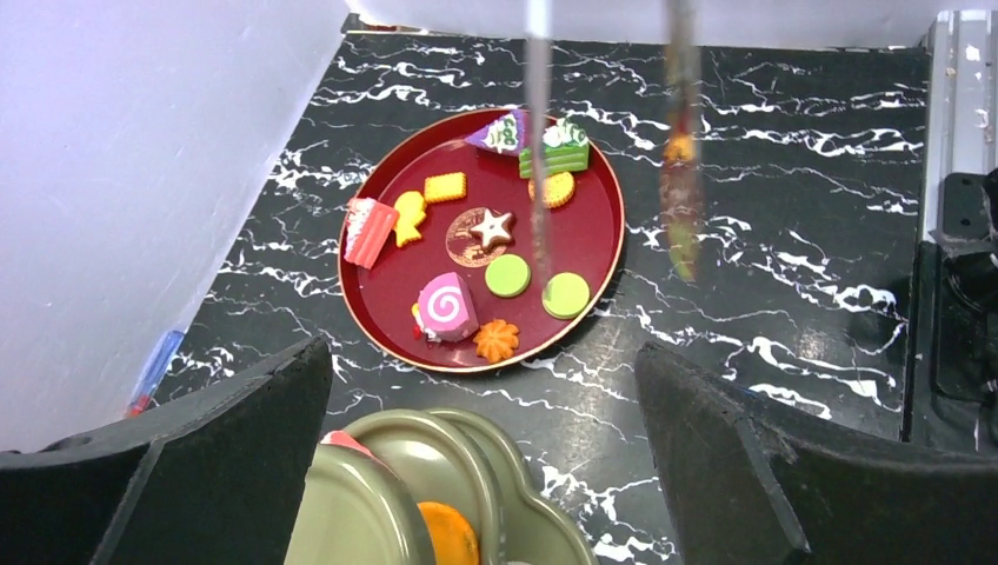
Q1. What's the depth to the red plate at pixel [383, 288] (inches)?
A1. Estimated at 21.5 inches.

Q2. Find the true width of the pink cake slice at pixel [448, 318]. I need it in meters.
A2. 0.051 meters wide.

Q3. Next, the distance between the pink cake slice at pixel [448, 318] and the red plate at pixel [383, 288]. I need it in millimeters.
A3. About 107 millimeters, straight-line.

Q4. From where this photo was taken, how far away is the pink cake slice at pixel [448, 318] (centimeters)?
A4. Depth: 47.5 centimeters.

